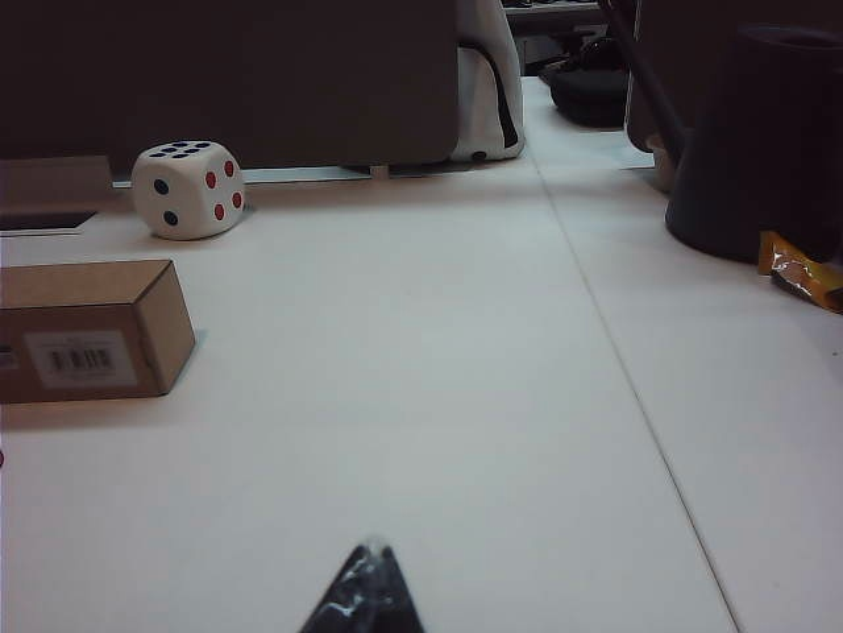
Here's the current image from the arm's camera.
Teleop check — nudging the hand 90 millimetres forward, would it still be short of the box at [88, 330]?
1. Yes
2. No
1. Yes
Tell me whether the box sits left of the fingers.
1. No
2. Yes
2. Yes
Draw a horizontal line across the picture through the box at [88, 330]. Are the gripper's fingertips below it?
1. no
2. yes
2. yes
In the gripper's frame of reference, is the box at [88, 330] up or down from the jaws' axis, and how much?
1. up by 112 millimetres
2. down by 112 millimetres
2. down by 112 millimetres
